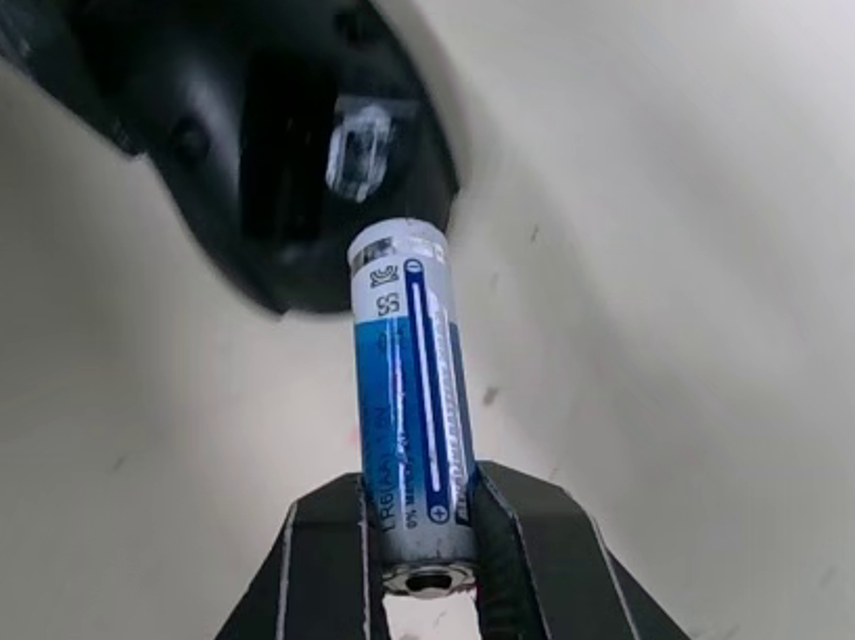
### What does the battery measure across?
0.5 inches

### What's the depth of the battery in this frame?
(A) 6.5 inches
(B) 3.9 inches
(B) 3.9 inches

